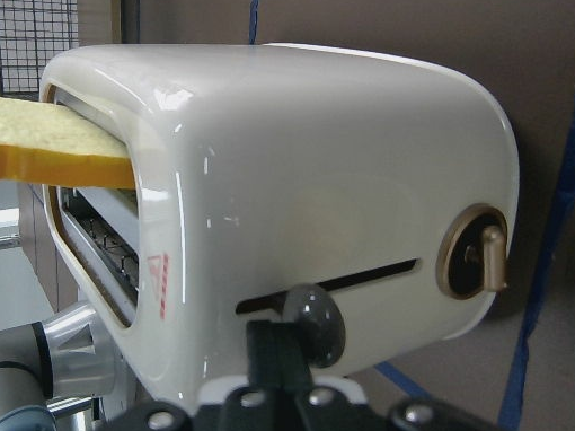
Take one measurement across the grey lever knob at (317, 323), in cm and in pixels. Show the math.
Actual size: about 2.4 cm
Edge pixels: (293, 287), (340, 358)
Size in pixels = sqrt((340 - 293)^2 + (358 - 287)^2) = 85 px
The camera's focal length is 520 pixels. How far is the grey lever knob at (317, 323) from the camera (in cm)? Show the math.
Distance = focal length * actual size / size in pixels = 520 * 2.4 / 85 = 14.7 cm
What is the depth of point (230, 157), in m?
0.154
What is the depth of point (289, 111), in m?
0.170
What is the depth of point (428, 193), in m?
0.189
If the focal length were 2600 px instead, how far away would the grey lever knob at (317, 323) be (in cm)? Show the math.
Distance = focal length * actual size / size in pixels = 2600 * 2.4 / 85 = 73.4 cm
